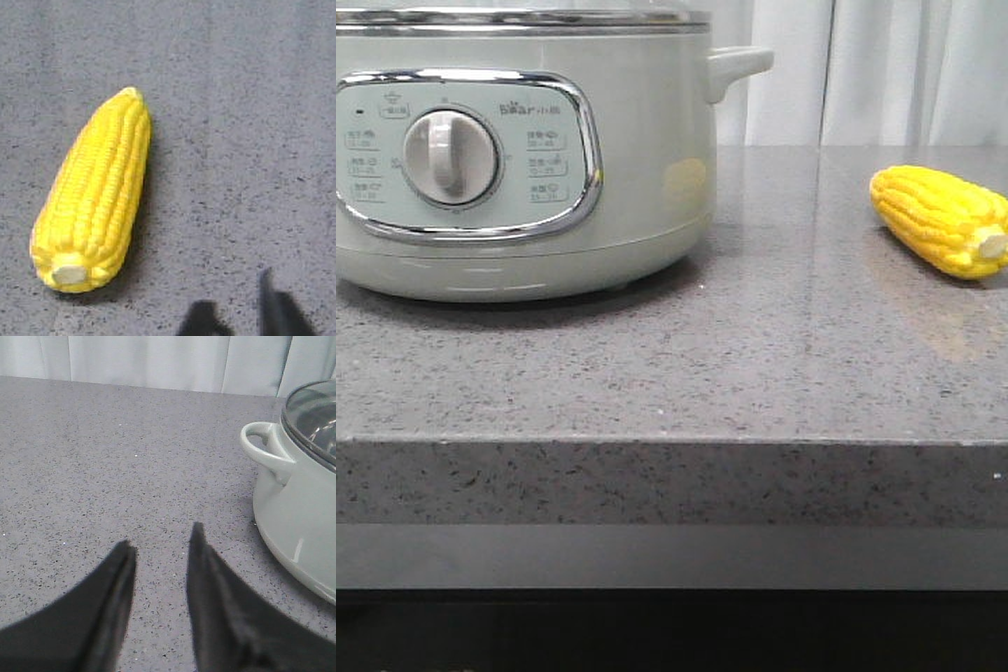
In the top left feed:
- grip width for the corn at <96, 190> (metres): 0.049
